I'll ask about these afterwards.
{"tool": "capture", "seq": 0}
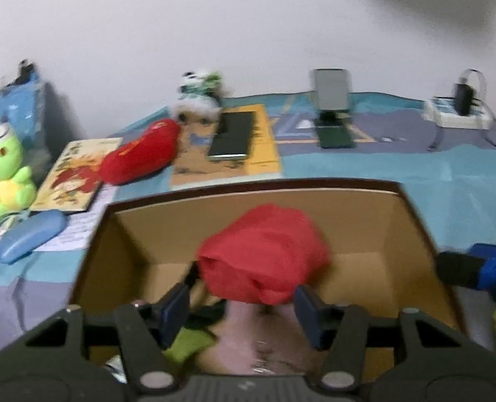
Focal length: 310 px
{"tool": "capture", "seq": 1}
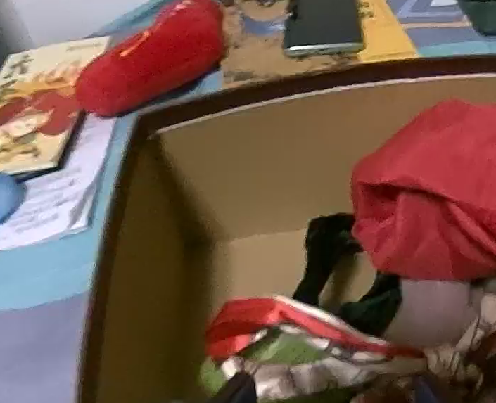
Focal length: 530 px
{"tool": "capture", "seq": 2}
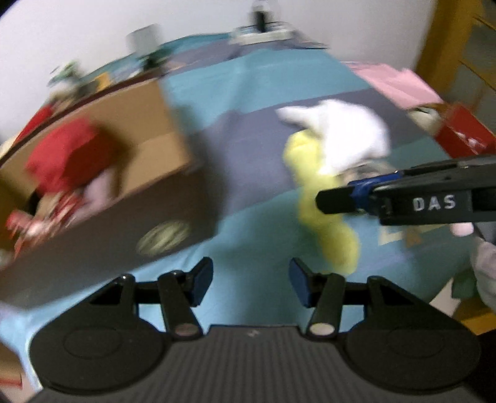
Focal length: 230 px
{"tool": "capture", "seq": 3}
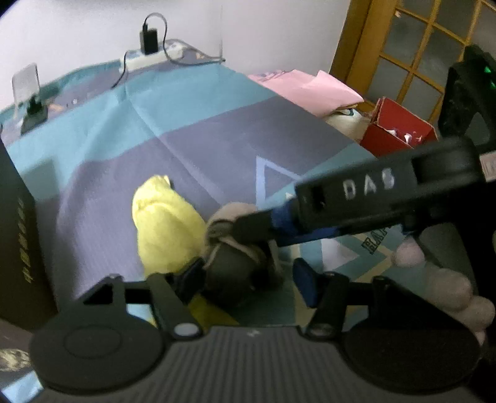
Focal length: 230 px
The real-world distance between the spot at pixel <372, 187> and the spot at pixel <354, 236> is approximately 16.2 cm.
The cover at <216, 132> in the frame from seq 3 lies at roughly 28.9 cm from the camera.
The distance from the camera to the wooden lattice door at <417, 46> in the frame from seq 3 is 74.1 cm.
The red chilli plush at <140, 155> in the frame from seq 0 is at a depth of 49.2 cm.
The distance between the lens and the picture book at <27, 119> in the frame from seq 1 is 48.3 cm.
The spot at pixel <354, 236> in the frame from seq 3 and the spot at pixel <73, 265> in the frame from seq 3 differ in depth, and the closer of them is the spot at pixel <73, 265> in the frame from seq 3.
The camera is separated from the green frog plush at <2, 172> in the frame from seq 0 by 43.7 cm.
